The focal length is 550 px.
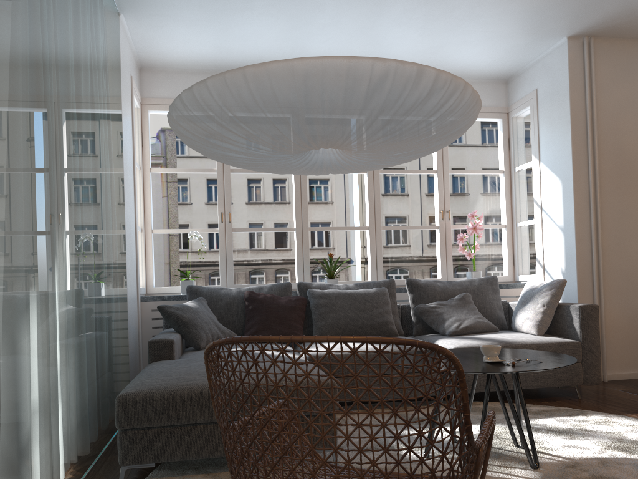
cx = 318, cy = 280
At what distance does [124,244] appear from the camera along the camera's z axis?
3.77 m

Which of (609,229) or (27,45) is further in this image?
(609,229)

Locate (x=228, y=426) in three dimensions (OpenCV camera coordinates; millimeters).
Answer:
(-231, 369, 1402)

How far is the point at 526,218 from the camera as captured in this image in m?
29.7

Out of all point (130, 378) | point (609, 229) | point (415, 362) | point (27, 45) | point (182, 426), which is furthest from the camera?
point (609, 229)

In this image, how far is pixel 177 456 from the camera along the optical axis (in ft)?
7.77

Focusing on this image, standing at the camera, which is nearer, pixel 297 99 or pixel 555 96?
pixel 297 99

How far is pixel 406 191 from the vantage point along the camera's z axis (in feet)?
179

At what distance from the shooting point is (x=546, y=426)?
10.1 ft

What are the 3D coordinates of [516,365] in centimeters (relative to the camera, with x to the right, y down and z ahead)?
(83, 35, 232)

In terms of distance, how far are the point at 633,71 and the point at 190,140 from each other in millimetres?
3929

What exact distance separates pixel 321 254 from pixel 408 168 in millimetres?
12714

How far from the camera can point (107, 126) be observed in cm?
331

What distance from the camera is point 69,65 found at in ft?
8.16

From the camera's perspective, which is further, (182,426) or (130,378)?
(130,378)

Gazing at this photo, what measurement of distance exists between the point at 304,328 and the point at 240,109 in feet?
7.84

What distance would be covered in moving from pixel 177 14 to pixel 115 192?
1401mm

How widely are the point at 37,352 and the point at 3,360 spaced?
0.30 m

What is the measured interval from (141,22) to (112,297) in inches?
82.1

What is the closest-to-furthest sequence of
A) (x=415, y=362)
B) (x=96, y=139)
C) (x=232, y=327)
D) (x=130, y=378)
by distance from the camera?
(x=415, y=362), (x=96, y=139), (x=130, y=378), (x=232, y=327)

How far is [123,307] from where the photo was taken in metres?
3.67

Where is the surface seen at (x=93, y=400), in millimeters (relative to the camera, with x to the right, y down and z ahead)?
(-1123, 593, 2748)

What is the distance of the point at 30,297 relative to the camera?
74.1 inches
